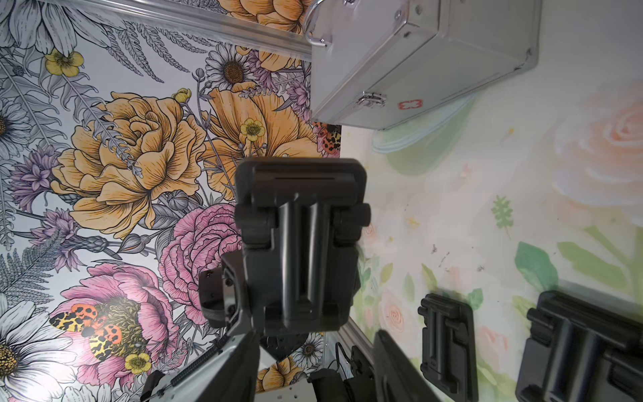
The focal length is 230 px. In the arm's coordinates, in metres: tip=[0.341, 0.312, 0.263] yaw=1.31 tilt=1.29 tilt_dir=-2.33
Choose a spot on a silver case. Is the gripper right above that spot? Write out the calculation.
Silver case: pixel (398, 55)
Where the gripper would land: (630, 286)
Offset right in the picture ≈ -0.086 m
Offset up in the picture ≈ 0.191 m
Picture right, in the arm's axes = (cos(yaw), sin(yaw)) = (cos(1.31), sin(1.31)) = (0.258, 0.966)
Picture up, in the arm's axes = (-sin(yaw), cos(yaw)) = (-0.966, 0.258)
Move = offset right × picture right + offset up × picture up = -0.086 × (0.258, 0.966) + 0.191 × (-0.966, 0.258) = (-0.207, -0.034) m
New position = tip + move = (0.341, 0.312) + (-0.207, -0.034) = (0.134, 0.278) m
Length of the move = √((-0.207)² + (-0.034)²) = 0.210 m
Lined up (within 0.02 m)? 0.210 ≥ 0.02, so no
